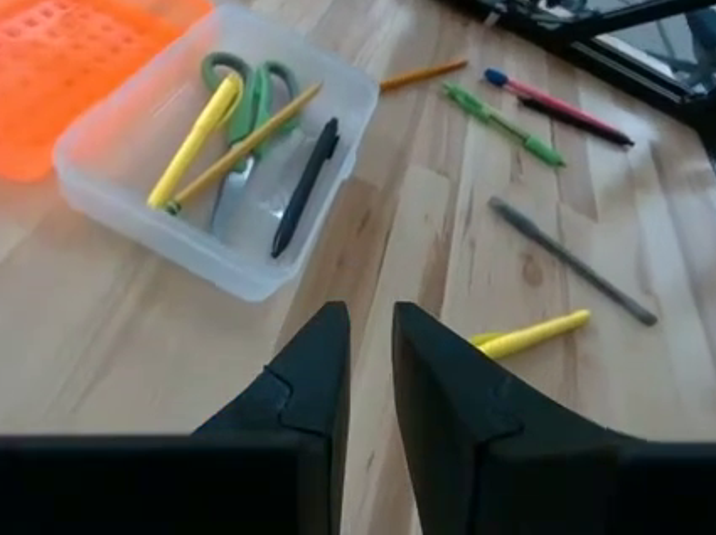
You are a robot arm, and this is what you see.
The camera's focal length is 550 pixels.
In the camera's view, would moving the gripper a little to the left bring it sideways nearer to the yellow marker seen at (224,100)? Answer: Yes
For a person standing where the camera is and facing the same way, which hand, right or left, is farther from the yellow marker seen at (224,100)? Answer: Right
